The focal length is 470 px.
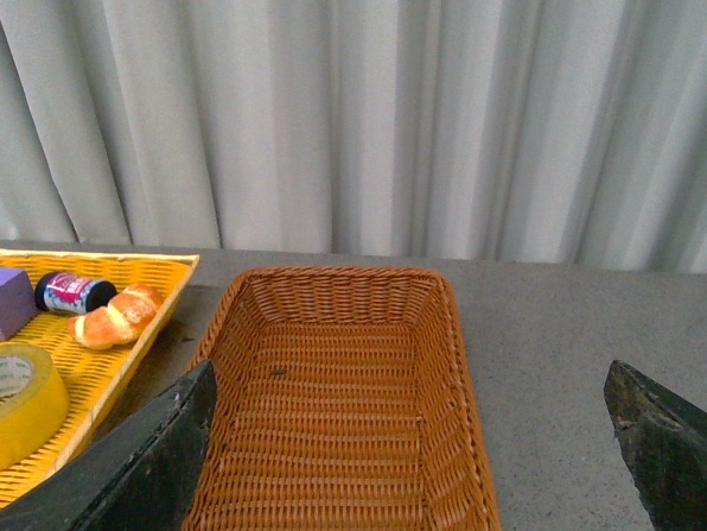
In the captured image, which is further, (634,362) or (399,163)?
(399,163)

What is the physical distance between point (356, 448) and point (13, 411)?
28.0 cm

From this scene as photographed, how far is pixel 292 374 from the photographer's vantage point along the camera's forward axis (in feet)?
1.558

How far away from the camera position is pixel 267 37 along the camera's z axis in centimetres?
55.5

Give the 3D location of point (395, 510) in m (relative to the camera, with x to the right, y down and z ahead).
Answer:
(0.031, 0.182, 0.350)

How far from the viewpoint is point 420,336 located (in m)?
0.508

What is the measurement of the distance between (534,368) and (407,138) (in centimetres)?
33.9

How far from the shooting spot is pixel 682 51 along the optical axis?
0.550 m

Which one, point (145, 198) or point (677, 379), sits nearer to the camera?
point (677, 379)

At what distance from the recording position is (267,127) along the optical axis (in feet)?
2.036

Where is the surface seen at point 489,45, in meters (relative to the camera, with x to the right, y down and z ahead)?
(0.166, -0.268, 0.569)

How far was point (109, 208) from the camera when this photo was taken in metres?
0.713

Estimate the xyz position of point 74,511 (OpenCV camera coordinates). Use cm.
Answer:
(-3.6, 3.2, 6.1)

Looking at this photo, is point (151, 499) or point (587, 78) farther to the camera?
point (587, 78)

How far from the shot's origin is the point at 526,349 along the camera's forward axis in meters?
0.527

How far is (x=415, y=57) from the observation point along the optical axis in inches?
23.43

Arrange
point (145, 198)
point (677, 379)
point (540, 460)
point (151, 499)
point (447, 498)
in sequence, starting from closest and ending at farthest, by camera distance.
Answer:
point (151, 499)
point (447, 498)
point (540, 460)
point (677, 379)
point (145, 198)

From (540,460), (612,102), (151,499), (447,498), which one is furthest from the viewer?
(612,102)

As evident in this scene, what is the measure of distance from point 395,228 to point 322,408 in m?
0.337

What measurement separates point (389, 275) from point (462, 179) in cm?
21.5

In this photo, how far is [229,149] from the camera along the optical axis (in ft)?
2.137

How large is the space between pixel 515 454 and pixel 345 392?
161mm

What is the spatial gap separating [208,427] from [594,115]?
2.103 feet
